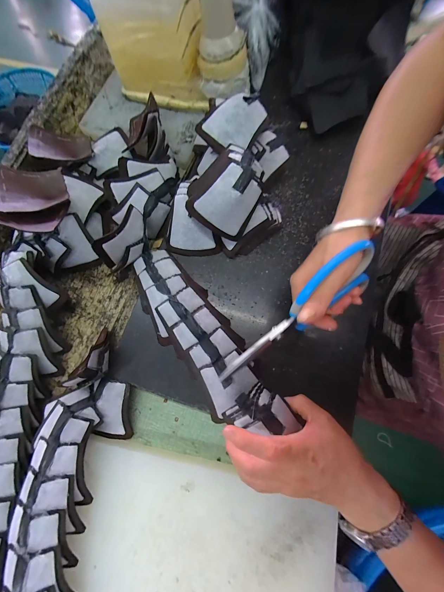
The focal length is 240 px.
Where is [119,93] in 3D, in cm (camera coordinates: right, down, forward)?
(-17.7, -34.8, 41.1)

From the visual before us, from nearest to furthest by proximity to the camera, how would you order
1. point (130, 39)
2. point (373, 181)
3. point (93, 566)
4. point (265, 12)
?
1. point (373, 181)
2. point (93, 566)
3. point (130, 39)
4. point (265, 12)

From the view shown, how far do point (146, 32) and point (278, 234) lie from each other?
320mm

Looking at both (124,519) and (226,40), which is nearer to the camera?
(124,519)

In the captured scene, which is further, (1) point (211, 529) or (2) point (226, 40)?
(2) point (226, 40)

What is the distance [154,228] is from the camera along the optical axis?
0.35 meters

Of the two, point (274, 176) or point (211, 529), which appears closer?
point (211, 529)

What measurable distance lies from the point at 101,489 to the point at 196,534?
12.0 centimetres

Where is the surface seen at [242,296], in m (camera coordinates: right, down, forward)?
(0.028, 0.001, 0.323)

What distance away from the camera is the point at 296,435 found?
0.689ft

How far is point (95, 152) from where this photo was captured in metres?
0.38

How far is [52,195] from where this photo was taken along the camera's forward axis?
315mm

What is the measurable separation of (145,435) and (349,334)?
29.7 cm

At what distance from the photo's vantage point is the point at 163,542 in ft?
0.86

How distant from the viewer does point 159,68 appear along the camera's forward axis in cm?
35.5

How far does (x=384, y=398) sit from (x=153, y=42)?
2.019 ft

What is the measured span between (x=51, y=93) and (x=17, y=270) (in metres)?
0.28

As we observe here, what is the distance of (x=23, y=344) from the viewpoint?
0.30 m

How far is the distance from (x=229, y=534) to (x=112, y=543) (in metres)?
0.13

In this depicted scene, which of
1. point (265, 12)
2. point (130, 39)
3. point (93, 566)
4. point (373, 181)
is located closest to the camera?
point (373, 181)

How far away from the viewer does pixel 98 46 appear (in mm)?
404

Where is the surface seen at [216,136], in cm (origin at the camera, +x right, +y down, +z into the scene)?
(-0.7, -19.9, 29.7)

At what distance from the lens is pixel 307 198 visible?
0.36 metres
